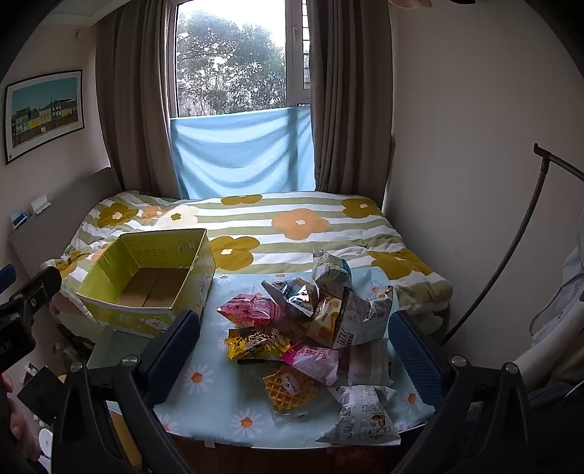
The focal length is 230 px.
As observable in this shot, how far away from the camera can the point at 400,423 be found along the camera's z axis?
0.243 meters

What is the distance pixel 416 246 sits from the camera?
1090mm

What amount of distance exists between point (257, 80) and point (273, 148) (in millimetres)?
551

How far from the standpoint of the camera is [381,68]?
98.5 cm

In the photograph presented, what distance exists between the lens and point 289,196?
1.362 m

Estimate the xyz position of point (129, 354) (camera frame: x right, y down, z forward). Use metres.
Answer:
(-0.353, 0.229, 0.349)

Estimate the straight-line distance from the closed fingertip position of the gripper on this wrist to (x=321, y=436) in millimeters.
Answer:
241

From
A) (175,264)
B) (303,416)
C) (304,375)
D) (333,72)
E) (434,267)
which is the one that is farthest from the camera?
(333,72)

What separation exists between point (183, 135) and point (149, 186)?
50.6cm

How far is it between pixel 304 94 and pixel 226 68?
0.615 m

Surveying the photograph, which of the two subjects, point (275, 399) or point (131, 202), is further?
point (131, 202)

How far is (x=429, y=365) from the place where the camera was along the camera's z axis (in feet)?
0.216

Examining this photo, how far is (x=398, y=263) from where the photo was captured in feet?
2.523

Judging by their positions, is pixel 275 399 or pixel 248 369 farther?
pixel 248 369

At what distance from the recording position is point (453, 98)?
58.5 cm

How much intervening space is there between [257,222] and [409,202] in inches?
33.96

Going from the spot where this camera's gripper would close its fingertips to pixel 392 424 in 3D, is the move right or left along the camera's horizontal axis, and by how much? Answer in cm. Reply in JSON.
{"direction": "right", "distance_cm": 13.4}

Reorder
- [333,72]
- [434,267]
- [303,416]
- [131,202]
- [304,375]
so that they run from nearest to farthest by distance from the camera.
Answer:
[303,416] < [304,375] < [434,267] < [333,72] < [131,202]

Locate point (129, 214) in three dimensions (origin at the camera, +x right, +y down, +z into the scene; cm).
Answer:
(-105.4, -22.5, 116.2)

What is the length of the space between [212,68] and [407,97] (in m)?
1.332

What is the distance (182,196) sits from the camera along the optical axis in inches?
65.30

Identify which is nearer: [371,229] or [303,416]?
[303,416]

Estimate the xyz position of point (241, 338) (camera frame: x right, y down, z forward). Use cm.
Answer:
(-9.0, 15.8, 36.3)

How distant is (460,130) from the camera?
608 millimetres

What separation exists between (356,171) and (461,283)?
1.052 m

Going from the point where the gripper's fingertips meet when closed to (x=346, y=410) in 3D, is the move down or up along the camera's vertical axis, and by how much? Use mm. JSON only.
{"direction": "down", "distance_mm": 178}

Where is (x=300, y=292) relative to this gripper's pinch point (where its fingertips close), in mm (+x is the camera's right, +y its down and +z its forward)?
(15, 46, 292)
